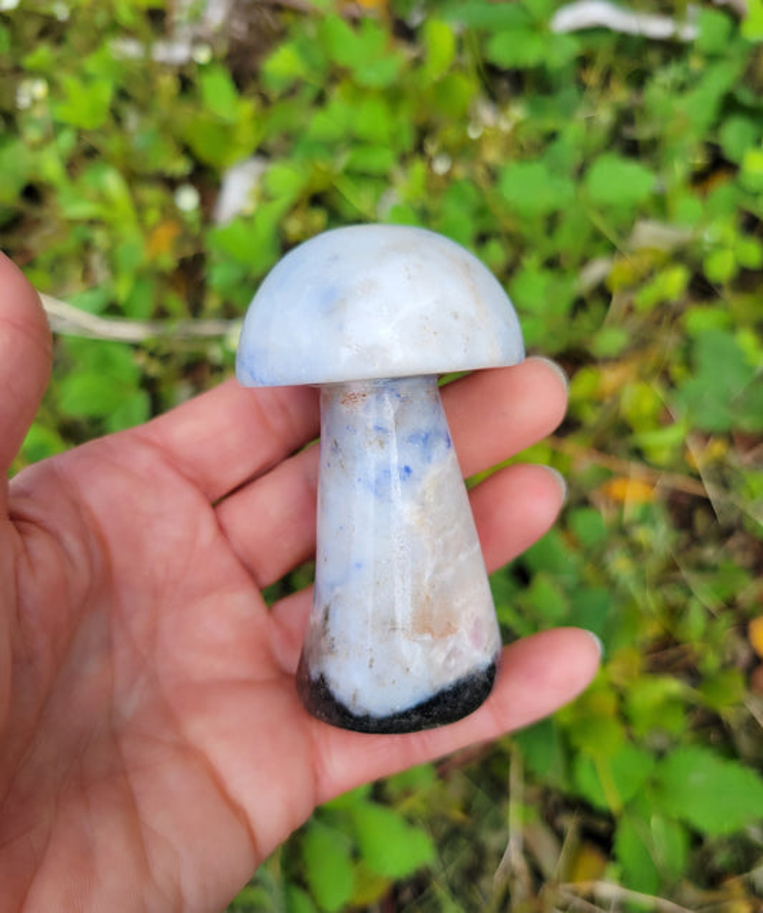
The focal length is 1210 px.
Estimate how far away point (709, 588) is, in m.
0.261
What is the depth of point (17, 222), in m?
0.295
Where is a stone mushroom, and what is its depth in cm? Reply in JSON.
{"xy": [387, 465], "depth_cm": 21.1}
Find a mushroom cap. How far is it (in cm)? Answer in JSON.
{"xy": [377, 311], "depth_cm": 19.4}
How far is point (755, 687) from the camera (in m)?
0.256
